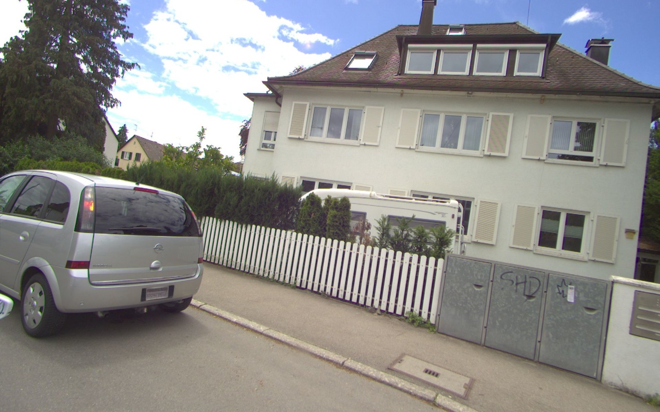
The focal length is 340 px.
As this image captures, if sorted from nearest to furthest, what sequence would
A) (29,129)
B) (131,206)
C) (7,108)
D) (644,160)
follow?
(131,206), (644,160), (7,108), (29,129)

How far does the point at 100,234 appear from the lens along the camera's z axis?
325 centimetres

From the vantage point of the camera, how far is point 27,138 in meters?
17.5

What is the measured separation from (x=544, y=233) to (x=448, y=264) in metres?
7.86

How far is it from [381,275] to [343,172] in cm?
770

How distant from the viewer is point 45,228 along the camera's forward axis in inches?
131

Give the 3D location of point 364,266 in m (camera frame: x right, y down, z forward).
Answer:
(0.62, 0.93, 6.41)

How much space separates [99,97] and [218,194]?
646 inches

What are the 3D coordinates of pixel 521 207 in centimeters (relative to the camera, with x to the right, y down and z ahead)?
(626, -23, 1117)

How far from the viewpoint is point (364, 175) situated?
42.2ft

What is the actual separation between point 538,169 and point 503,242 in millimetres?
2574

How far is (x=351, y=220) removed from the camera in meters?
6.71

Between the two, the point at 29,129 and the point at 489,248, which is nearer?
the point at 489,248

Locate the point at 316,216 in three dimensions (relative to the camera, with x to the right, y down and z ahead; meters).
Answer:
(-0.30, 0.03, 7.05)

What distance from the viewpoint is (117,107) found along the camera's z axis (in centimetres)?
2025

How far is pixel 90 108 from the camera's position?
16979 millimetres

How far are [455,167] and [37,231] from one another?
11.4m

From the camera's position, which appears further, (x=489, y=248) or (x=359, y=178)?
(x=359, y=178)

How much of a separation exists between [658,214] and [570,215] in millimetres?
7778

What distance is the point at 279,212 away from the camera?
767 centimetres

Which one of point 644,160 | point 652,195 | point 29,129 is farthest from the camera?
point 29,129

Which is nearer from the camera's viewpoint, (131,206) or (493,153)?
(131,206)

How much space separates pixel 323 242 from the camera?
655 centimetres
